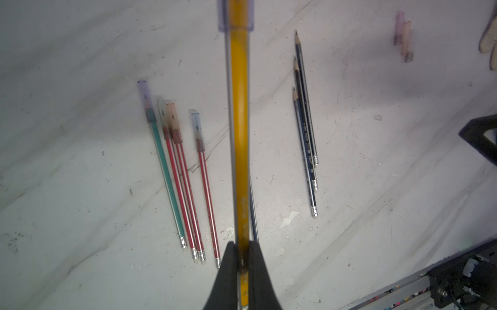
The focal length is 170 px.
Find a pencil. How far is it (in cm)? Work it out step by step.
Location: (308, 165)
Opposite edges: (295, 90), (316, 217)
Size in the image = √((316 − 295)² + (217 − 90)²) = 129 px
True size ≈ 18.2 cm
Depth = focal length × true size / size in the image = 170 × 18.2 / 129 = 24.0 cm
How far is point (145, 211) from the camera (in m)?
0.219
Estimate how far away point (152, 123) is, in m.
0.212
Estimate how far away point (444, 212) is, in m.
0.334
